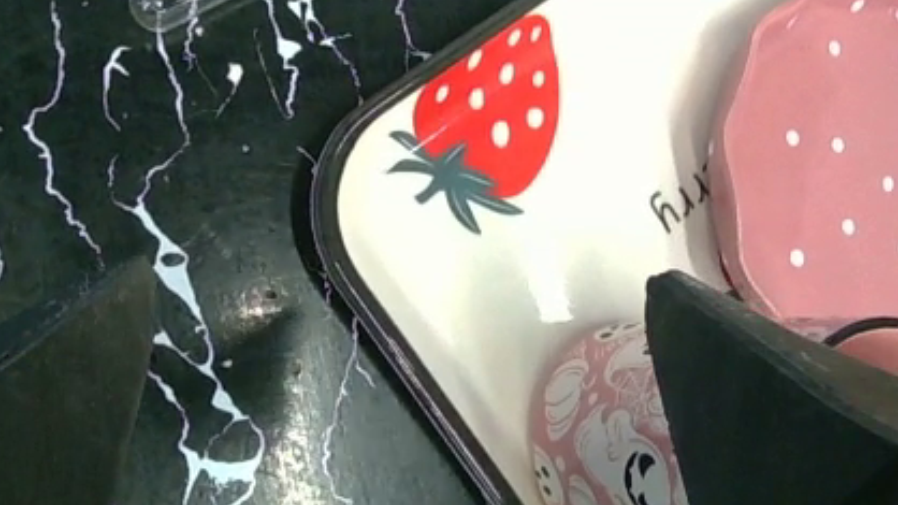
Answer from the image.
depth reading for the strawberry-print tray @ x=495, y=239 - 31 centimetres.
